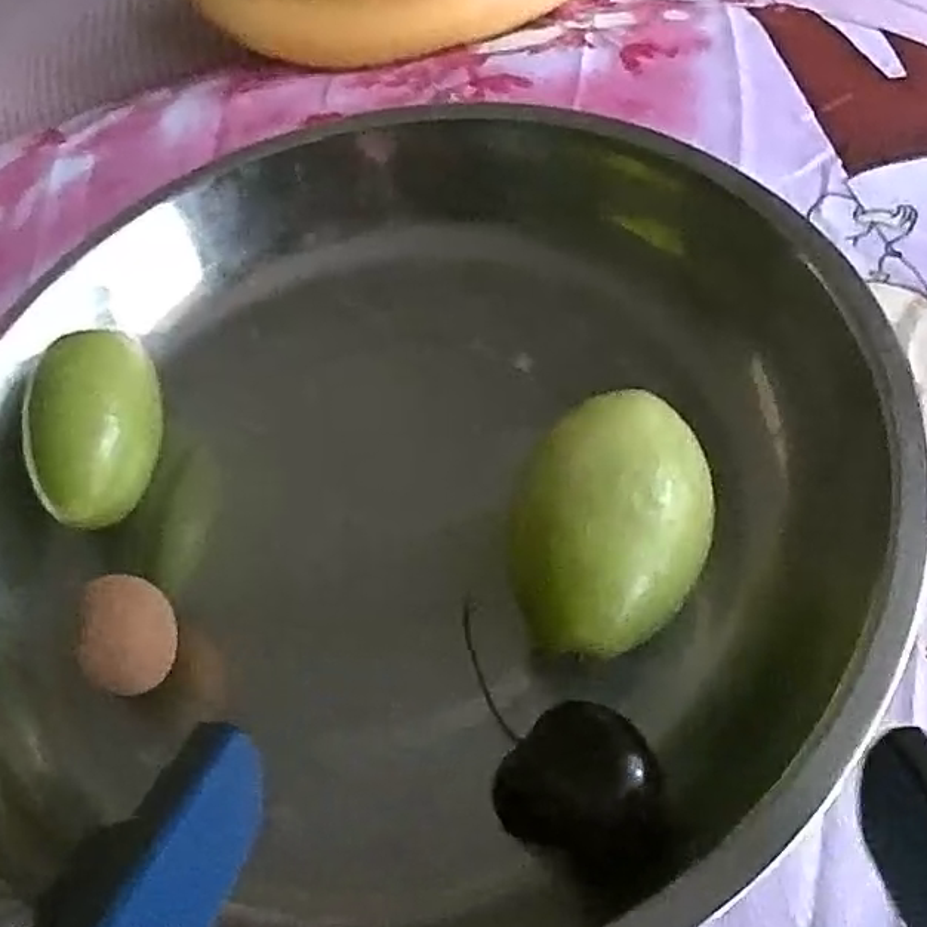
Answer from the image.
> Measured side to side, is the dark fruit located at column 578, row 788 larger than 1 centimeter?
Yes.
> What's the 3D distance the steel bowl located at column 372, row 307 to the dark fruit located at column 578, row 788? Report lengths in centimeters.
Roughly 15.3 centimeters.
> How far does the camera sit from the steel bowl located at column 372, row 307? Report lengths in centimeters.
The steel bowl located at column 372, row 307 sits about 24.9 centimeters away.
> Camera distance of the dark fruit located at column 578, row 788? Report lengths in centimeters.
Its depth is about 14.9 centimeters.
